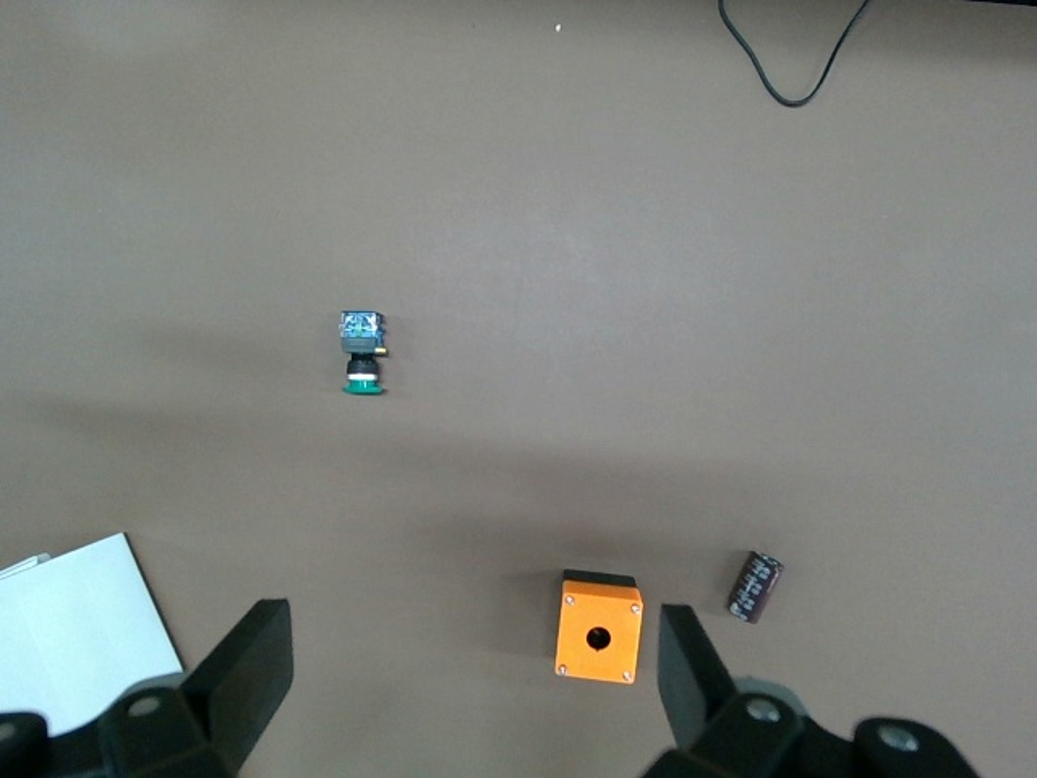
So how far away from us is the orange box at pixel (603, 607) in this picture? ~56.3 cm
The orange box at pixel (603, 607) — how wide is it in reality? ~7.1 cm
